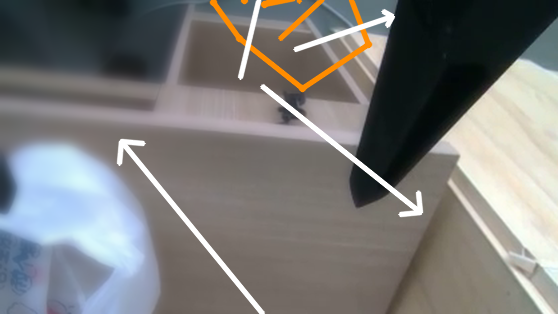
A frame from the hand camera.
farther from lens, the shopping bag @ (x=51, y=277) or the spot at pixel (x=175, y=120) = the shopping bag @ (x=51, y=277)
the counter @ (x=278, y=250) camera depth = 51.6 cm
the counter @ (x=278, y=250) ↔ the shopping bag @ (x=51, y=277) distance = 27.6 cm
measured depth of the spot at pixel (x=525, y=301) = 40.0 cm
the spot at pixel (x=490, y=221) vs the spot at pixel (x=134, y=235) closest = the spot at pixel (x=134, y=235)
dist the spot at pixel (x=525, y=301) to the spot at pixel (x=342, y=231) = 18.1 cm
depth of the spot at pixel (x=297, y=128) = 45.4 cm
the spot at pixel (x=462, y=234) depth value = 49.3 cm
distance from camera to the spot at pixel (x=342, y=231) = 50.8 cm
